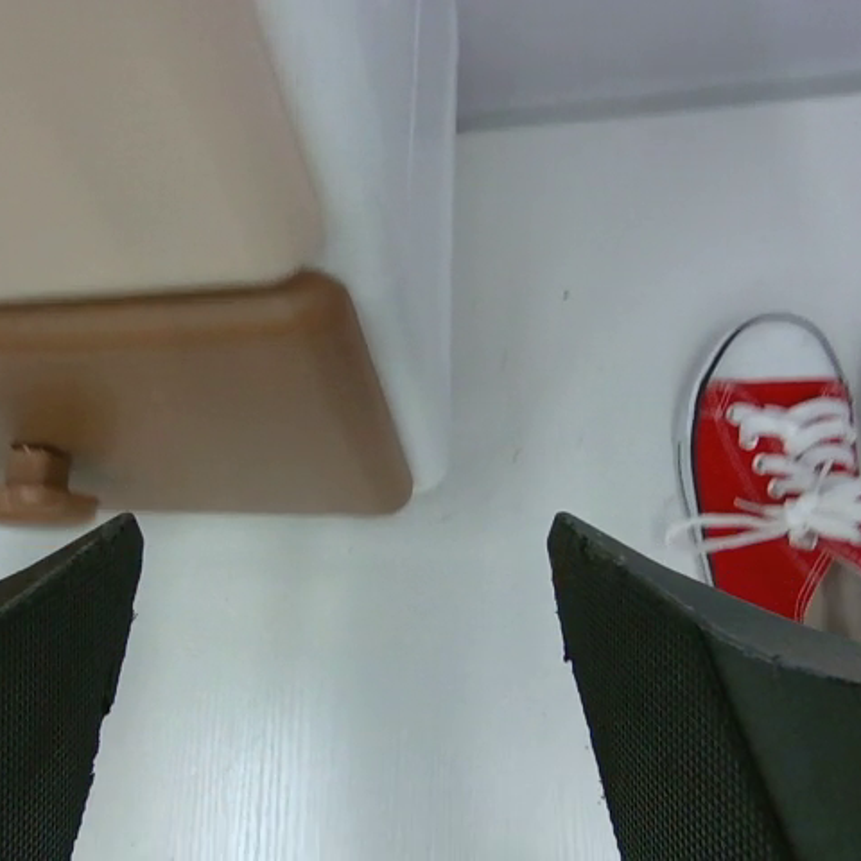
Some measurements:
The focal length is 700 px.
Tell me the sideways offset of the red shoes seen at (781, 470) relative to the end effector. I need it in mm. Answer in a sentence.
To line the gripper up with the red shoes seen at (781, 470), it needs to move 231 millimetres right.

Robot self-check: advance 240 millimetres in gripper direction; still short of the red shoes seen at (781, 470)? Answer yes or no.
no

